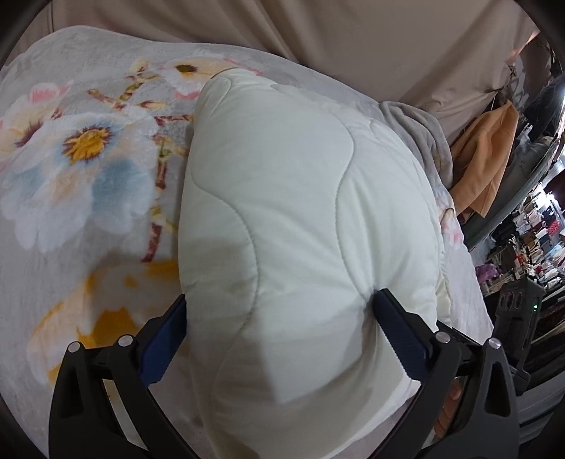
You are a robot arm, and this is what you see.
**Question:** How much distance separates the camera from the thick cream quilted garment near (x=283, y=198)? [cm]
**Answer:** ~10.4 cm

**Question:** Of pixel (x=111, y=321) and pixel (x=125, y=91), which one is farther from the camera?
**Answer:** pixel (x=125, y=91)

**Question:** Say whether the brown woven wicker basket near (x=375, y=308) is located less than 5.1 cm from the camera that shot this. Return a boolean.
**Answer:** not in this picture

